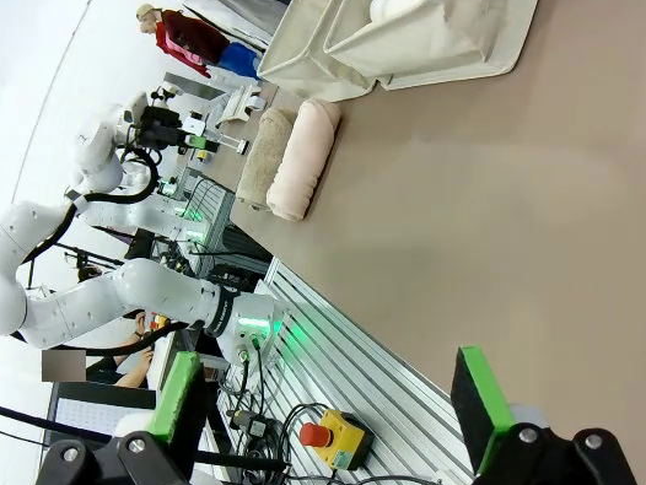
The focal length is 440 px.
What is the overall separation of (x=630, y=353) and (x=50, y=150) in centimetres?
511.4

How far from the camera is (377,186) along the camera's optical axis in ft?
1.990

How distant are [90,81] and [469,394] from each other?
5.148 m

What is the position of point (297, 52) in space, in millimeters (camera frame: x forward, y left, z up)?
(888, 55, 403)

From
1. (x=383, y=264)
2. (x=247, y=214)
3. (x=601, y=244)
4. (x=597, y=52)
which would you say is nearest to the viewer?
(x=601, y=244)

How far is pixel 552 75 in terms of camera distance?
384 mm

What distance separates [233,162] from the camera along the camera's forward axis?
2060 millimetres

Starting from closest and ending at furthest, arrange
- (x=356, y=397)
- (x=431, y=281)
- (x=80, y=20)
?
(x=431, y=281) → (x=356, y=397) → (x=80, y=20)

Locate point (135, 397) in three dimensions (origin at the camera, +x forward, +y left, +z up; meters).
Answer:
(1.262, 0.592, -0.483)

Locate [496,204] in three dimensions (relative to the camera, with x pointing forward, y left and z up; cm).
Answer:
(40.8, -16.8, 3.7)

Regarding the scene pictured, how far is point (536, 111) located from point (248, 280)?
6.417 ft

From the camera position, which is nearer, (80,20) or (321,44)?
(321,44)

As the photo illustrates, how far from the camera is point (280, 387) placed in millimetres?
963

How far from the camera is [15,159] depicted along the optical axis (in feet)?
12.982

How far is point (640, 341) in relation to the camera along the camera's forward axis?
0.247 metres

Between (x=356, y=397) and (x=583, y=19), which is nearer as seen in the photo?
(x=583, y=19)

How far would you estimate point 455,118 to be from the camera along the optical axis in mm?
503

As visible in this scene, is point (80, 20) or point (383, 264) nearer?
point (383, 264)

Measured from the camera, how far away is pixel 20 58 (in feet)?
12.434

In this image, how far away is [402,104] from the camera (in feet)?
2.025

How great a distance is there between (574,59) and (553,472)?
1.351ft

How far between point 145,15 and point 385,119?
3463 millimetres

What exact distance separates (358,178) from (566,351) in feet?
1.392
